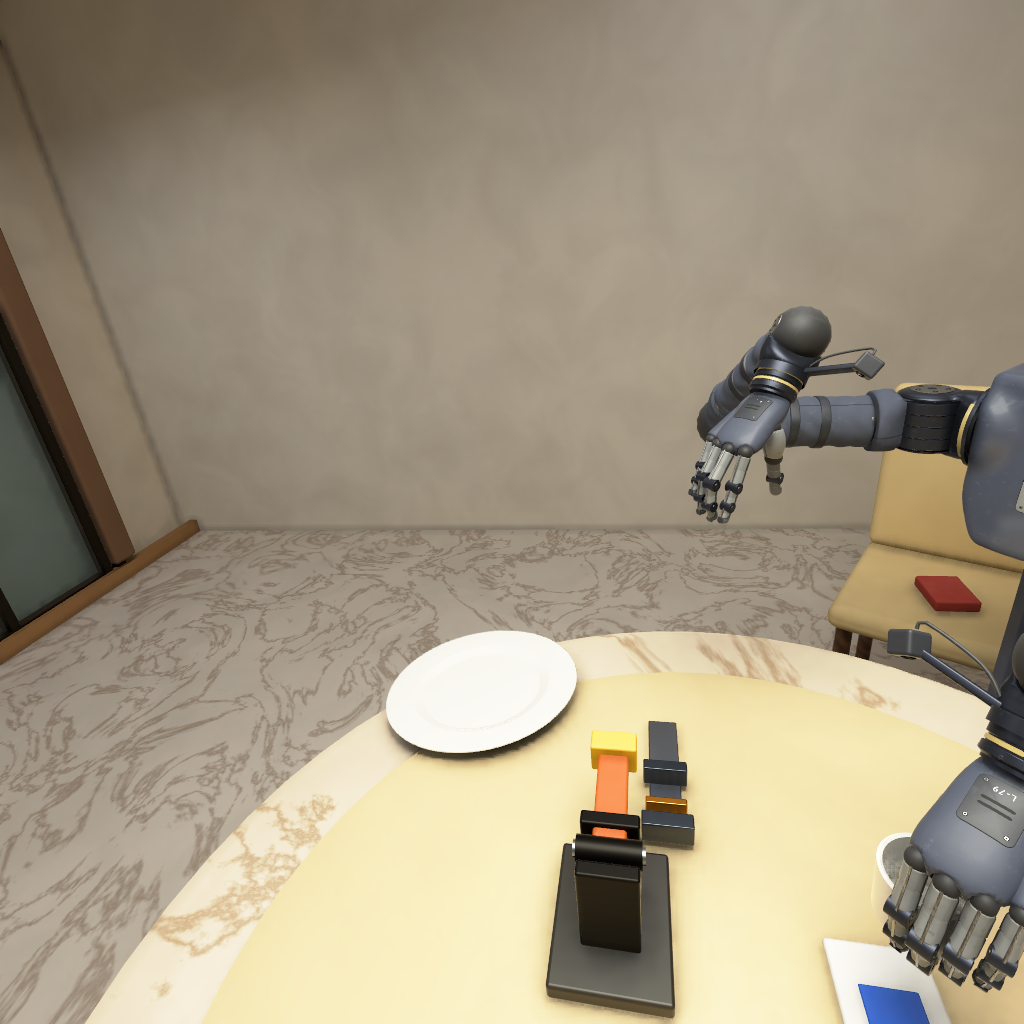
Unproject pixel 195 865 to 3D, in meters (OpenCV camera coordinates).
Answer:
(-0.866, 0.968, 1.594)

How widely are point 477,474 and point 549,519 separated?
0.469 m

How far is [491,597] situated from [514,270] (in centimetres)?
152.3

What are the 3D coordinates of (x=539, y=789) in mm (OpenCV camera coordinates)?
(37, 371, 778)

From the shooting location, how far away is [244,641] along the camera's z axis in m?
2.555

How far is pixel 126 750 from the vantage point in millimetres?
2021

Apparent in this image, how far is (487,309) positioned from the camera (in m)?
2.813

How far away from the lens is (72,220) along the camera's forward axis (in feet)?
9.958

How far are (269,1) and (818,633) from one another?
3.416 meters

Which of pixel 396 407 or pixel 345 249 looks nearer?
pixel 345 249

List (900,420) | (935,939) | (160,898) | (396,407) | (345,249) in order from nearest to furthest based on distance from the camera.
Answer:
(935,939) → (900,420) → (160,898) → (345,249) → (396,407)

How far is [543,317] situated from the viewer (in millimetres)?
2778

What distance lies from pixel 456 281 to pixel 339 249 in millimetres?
600

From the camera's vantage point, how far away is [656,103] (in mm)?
2342

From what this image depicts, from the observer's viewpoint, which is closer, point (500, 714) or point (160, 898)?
point (500, 714)

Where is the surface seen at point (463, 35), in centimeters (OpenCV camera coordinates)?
(-19.8, -194.2, 237.2)

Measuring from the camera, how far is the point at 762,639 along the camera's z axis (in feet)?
3.433

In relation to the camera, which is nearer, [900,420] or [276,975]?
[276,975]

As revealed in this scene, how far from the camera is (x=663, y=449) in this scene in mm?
2935

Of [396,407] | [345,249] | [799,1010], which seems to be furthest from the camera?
[396,407]

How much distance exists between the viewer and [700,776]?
2.529 ft

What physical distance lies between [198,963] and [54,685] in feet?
7.740

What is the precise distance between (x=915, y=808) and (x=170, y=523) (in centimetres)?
399.4
